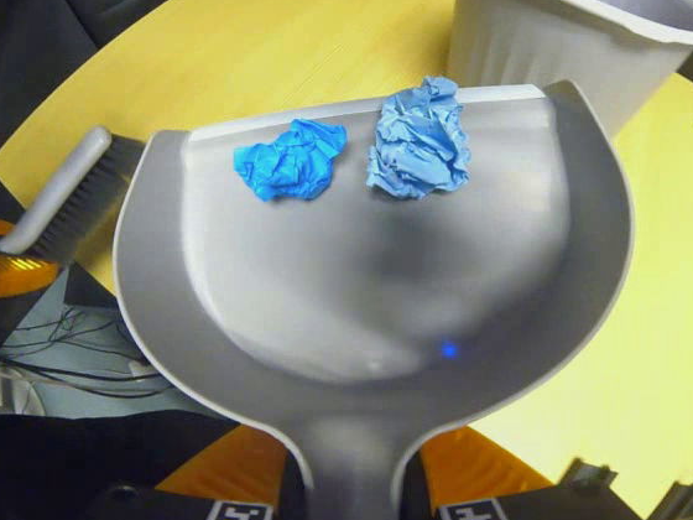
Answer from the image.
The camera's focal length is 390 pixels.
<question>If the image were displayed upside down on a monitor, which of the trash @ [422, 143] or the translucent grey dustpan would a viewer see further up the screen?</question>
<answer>the translucent grey dustpan</answer>
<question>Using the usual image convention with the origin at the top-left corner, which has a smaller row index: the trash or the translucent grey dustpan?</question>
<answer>the trash</answer>
